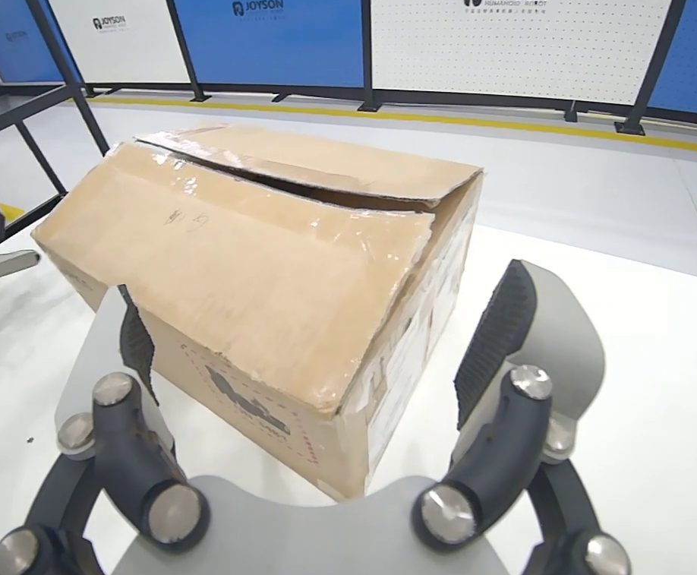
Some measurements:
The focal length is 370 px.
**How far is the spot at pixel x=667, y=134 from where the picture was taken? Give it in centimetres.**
Roughly 185.7 cm

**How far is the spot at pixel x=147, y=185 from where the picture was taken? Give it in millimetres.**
Roughly 272 mm

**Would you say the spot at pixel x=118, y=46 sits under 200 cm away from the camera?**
No

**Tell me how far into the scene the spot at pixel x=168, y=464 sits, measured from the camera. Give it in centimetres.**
Roughly 6.8 cm

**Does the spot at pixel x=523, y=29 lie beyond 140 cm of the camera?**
Yes

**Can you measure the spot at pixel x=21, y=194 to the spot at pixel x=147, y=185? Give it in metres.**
Roughly 2.369 m

